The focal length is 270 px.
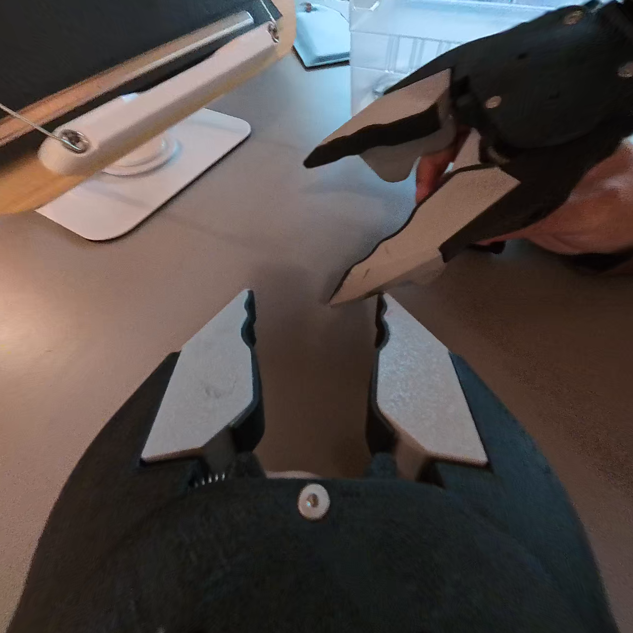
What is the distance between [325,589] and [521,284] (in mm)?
235

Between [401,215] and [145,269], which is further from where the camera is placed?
[401,215]

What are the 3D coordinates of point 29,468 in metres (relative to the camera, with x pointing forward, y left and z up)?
(0.151, 0.163, -0.087)

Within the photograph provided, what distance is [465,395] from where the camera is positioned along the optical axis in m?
0.075

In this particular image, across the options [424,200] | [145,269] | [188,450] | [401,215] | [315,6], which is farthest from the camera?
[315,6]

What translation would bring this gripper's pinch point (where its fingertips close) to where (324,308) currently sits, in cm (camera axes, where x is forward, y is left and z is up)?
(4.6, -0.6, -0.8)

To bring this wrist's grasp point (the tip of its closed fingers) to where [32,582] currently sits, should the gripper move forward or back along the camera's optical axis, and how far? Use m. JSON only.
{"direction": "back", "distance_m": 0.109}

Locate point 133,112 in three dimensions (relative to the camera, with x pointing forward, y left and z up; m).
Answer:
(0.161, 0.111, 0.123)

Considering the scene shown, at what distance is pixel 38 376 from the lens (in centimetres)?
17.8

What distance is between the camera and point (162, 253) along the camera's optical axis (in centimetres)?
22.9

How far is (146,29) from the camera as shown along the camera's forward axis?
0.175 meters

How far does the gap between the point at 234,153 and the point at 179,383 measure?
1.002ft

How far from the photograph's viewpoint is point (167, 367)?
3.32 inches

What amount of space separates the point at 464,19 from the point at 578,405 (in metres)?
0.310

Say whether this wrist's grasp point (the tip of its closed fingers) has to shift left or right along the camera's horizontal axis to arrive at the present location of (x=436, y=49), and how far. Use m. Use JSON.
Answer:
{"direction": "right", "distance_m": 0.111}

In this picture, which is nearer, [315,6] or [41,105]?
[41,105]

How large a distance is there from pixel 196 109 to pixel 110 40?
0.179 ft

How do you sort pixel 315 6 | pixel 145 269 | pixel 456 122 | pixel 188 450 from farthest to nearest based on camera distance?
pixel 315 6, pixel 145 269, pixel 456 122, pixel 188 450

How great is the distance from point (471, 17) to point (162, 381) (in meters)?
0.348

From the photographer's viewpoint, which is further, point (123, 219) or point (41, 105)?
point (123, 219)

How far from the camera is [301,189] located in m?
0.266

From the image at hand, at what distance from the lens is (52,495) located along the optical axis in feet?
0.474

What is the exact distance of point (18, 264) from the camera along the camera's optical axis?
22.7 cm

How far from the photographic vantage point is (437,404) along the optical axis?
73 mm

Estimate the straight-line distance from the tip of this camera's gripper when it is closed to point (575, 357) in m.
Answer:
0.176

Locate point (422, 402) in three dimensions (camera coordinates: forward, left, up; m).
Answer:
(0.074, -0.029, -0.024)

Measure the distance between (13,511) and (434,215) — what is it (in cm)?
26.6
